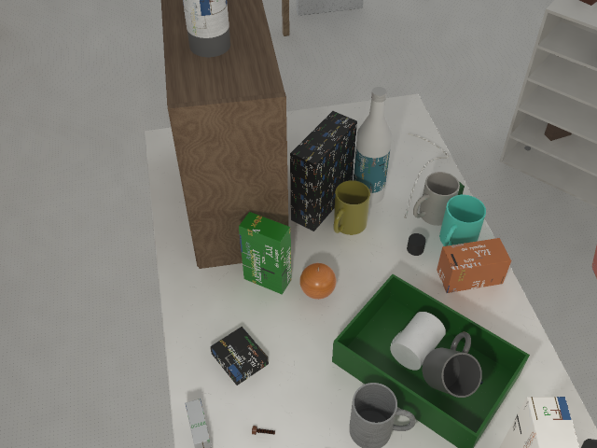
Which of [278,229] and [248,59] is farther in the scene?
[278,229]

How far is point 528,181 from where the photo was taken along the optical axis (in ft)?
8.82

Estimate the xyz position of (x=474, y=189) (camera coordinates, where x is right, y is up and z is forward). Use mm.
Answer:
(698, 135, 2659)

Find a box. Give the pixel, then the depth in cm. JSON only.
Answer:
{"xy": [198, 424], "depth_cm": 114.6}

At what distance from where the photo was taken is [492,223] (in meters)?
2.54

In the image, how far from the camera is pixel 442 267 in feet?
4.62

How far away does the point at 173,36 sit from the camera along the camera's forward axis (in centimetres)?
126.5

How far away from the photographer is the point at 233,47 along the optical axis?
124.3 centimetres

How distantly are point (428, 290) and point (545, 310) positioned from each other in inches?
41.24

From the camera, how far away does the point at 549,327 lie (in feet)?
7.33

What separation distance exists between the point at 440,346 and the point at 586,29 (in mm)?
1618

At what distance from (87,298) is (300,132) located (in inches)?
41.38

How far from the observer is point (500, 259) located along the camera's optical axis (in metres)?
1.37

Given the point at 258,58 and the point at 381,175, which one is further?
the point at 381,175

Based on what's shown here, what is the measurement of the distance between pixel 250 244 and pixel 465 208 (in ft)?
1.64

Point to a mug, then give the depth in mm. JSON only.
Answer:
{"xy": [351, 214], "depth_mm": 1463}

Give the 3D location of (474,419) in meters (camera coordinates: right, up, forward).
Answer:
(0.320, -0.356, 1.219)

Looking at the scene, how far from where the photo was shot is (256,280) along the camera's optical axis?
4.635ft

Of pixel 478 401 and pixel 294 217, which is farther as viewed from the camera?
pixel 294 217
